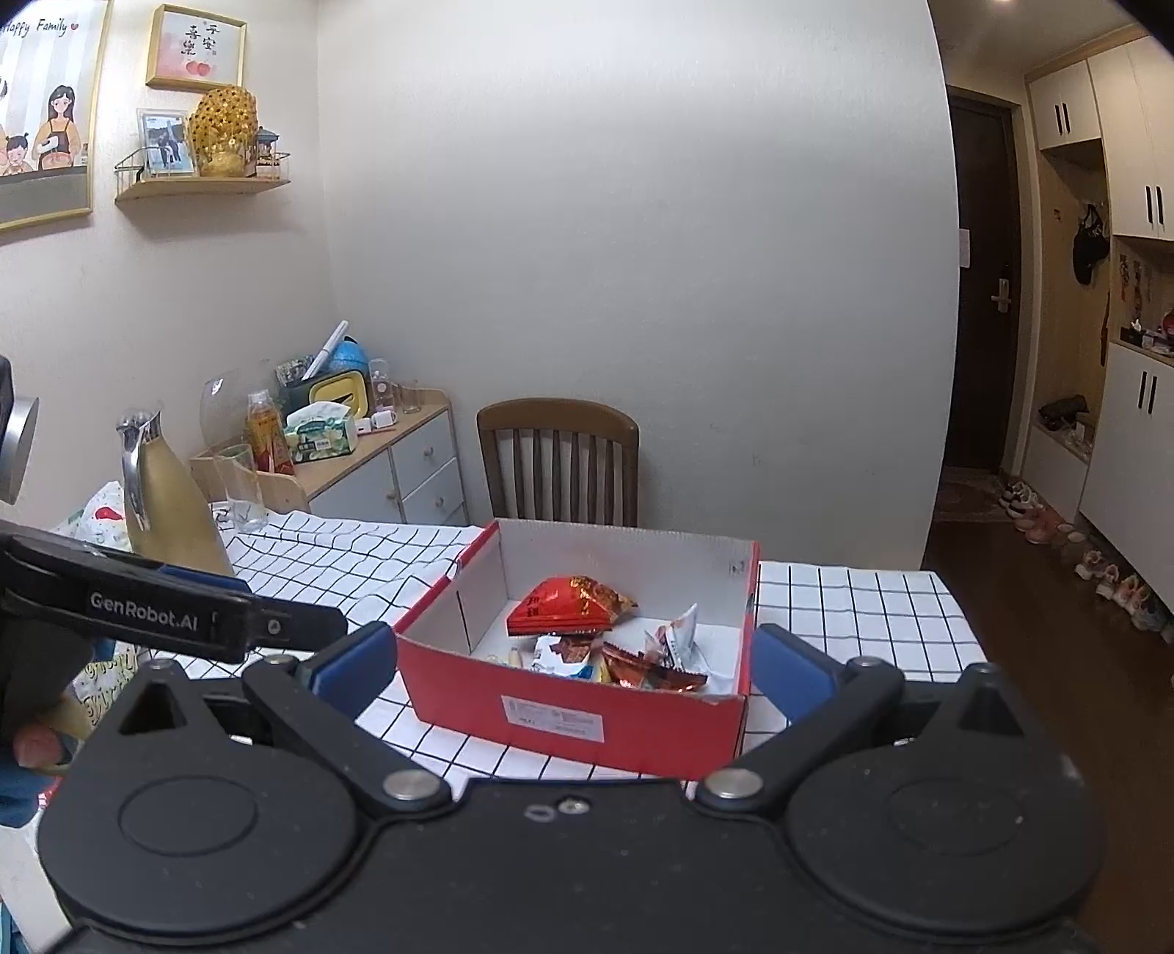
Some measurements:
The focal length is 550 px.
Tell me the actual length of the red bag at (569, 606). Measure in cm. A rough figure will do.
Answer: close to 12 centimetres
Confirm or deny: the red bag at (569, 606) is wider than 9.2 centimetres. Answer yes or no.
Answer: no
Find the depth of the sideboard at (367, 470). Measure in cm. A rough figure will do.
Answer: The camera is 105 centimetres from the sideboard at (367, 470).
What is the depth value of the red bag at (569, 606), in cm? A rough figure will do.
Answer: It's 50 centimetres away.
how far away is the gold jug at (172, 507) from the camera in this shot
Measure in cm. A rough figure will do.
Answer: Maybe 56 centimetres.
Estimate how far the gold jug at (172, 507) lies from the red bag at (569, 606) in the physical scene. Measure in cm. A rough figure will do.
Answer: It's about 52 centimetres.
